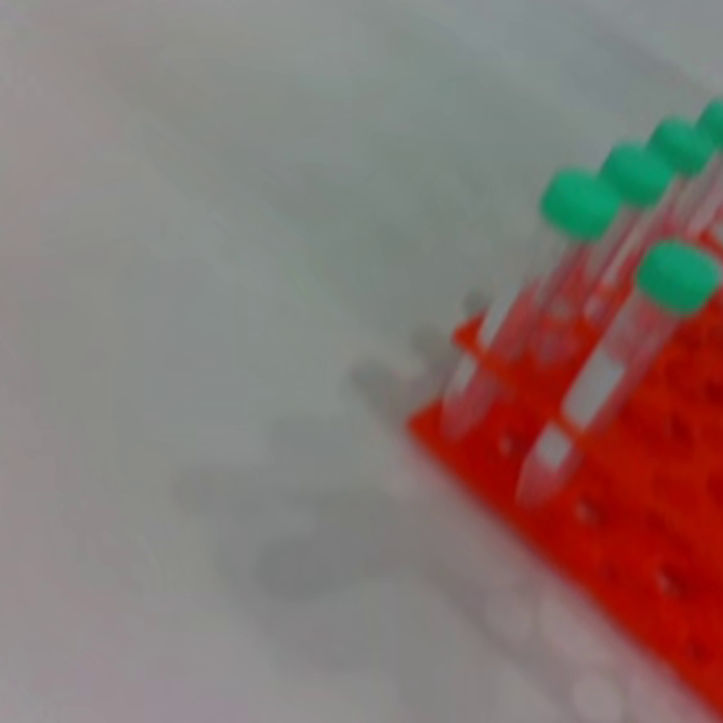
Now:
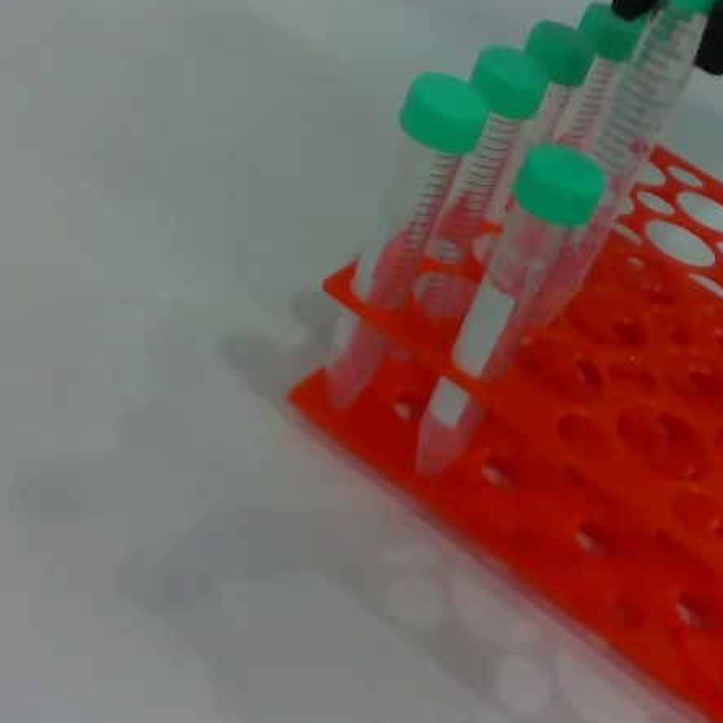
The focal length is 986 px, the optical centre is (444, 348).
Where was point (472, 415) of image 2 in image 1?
[573, 459]
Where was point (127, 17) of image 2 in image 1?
[283, 60]
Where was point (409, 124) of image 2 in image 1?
[546, 210]
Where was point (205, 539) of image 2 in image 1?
[334, 543]
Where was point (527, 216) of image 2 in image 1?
[645, 300]
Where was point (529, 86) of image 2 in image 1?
[653, 184]
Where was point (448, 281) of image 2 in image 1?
[560, 337]
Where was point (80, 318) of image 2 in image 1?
[237, 339]
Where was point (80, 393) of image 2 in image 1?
[236, 405]
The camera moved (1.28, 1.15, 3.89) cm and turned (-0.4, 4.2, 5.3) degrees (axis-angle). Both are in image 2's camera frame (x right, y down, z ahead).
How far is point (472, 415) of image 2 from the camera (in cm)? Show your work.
Same point in image 1: (573, 459)
Lens distortion: small
Corrected for the turn = (573, 459) rotated by (0.4, -4.2, -5.3) degrees = (509, 442)
Shift in x = 509 - 472 = 37 px
Pixels from centre = 509 - 444 = 65 px
Depth = (focal length * move right - pixels from centre * move ahead) / shift = (986 * 1.28 - 65 * 3.89) / 37 = (1262.08 - 252.85) / 37 = 1009.23 / 37 = 27.3 cm
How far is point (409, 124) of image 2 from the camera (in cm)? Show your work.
Same point in image 1: (546, 210)
Lens distortion: small
Corrected for the turn = (546, 210) rotated by (0.4, -4.2, -5.3) degrees = (460, 198)
Shift in y = 198 - 124 = 74 px
Pixels from centre = 198 - 348 = -150 px
Depth = (focal length * move down - pixels from centre * move ahead) / shift = (986 * 1.15 - (-150) * 3.89) / 74 = (1133.9 - (-583.5)) / 74 = 1717.4 / 74 = 23.2 cm
